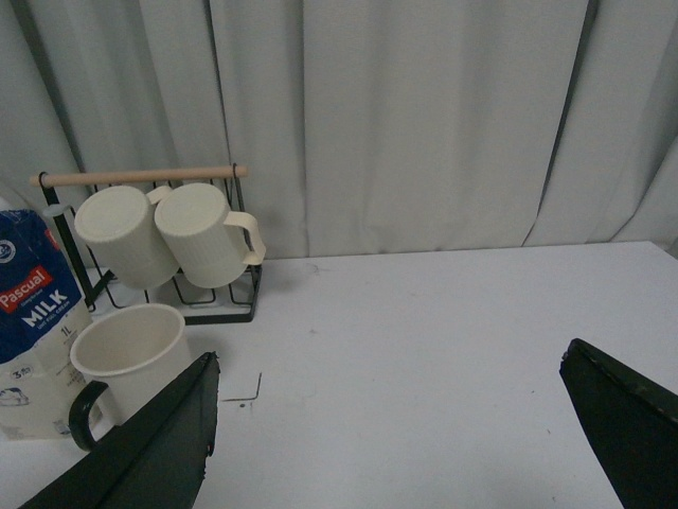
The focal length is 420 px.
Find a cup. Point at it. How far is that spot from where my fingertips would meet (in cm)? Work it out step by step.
Where the fingertips would meet: at (372, 354), depth ≈ 10.0 cm
Cup: at (113, 220), depth ≈ 42.1 cm
Forward = object depth - fingertip depth = 42.1 - 10.0 = 32.1 cm
Right of the fingertips ≈ -23.5 cm
Down from the fingertips ≈ -6.2 cm
Straight-line distance = √(forward² + right² + down²) = √(32.1² + (-23.5)² + (-6.2)²) = 40.3 cm
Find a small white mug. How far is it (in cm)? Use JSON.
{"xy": [132, 350], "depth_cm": 41.5}
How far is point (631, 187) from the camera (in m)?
0.610
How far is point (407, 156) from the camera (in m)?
0.554
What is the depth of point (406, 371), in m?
0.449
